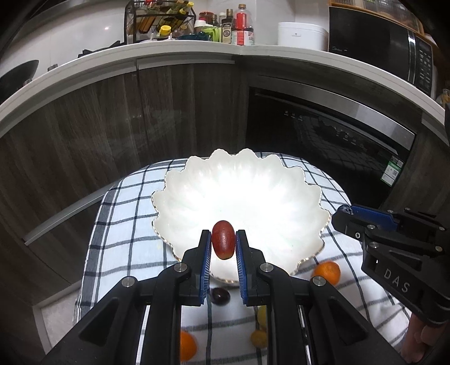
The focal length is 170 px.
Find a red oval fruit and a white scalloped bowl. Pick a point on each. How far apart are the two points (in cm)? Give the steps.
Red oval fruit: pixel (222, 235), depth ≈ 11.9 cm
White scalloped bowl: pixel (264, 198), depth ≈ 34.8 cm
Gap across the image ≈ 8.8 cm
Depth gap = 34.8 − 11.9 = 22.9 cm
Straight-line distance = √(gap across the image² + depth gap²) = √(8.8² + 22.9²) = 24.5 cm
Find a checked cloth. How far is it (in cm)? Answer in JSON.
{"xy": [125, 246], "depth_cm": 25.3}
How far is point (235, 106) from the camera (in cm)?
63.2
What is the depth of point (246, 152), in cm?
36.9
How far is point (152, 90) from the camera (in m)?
0.395
